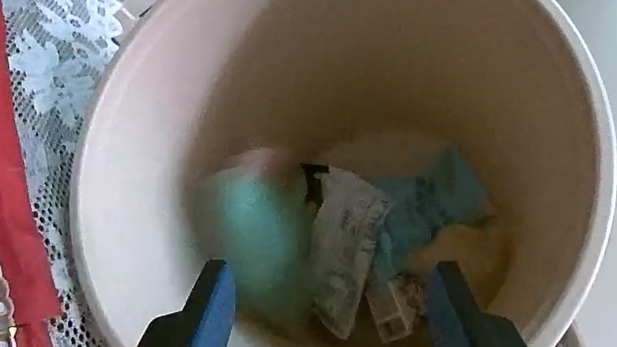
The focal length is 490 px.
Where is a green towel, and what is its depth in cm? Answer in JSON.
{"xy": [264, 238], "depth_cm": 35.9}
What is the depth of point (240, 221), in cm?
35.2
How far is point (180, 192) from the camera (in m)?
0.324
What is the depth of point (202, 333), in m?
0.090
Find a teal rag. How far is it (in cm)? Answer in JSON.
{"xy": [430, 199], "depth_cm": 39.3}
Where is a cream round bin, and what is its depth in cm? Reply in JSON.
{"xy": [596, 96], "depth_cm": 18.1}
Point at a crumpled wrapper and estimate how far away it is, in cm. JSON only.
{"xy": [347, 246], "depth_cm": 37.5}
